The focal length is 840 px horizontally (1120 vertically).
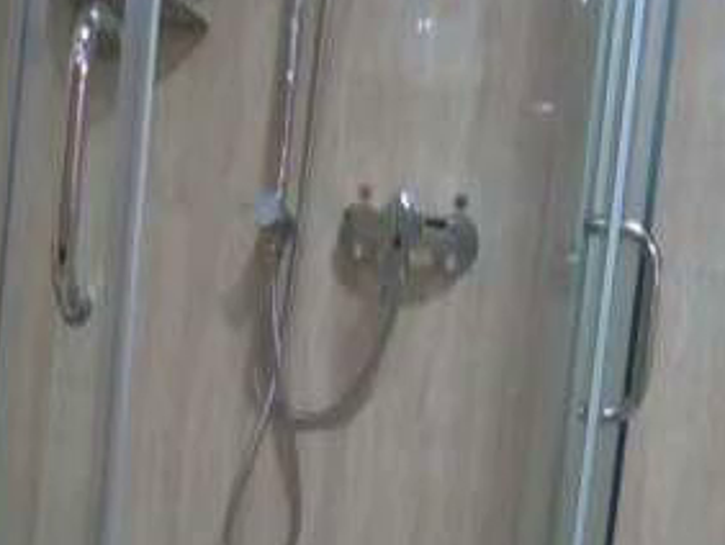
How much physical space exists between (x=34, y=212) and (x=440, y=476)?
0.71 m

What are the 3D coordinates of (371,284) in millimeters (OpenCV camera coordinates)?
(10, 16, 1363)

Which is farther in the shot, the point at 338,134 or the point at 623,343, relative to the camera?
the point at 338,134

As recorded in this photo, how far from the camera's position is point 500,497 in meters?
1.31

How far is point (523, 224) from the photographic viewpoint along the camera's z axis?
1.36 metres

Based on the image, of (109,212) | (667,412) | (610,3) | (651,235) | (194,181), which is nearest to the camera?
(109,212)

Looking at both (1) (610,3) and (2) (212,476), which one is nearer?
(1) (610,3)

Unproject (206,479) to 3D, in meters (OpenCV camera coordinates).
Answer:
(-0.257, 0.255, 1.345)

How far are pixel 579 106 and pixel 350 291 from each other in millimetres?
453

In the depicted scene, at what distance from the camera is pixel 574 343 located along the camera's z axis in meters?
0.96

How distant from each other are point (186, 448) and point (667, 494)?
0.74 meters

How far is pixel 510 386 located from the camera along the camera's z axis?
132.8cm

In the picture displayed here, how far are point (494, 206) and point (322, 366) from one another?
1.061 ft

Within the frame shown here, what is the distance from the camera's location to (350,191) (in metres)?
1.38

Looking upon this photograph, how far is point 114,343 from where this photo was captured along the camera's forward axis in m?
0.59

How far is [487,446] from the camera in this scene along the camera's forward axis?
1.32 meters

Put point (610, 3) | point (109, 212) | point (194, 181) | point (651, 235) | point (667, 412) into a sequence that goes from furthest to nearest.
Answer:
point (194, 181)
point (667, 412)
point (610, 3)
point (651, 235)
point (109, 212)

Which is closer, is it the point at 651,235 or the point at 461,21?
the point at 651,235

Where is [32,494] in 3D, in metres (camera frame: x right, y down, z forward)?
(-0.556, 0.277, 1.325)

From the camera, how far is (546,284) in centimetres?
127.5

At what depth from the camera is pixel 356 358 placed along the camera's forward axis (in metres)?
1.35

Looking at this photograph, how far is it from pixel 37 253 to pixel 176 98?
314mm

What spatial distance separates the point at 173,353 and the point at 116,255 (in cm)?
81.0
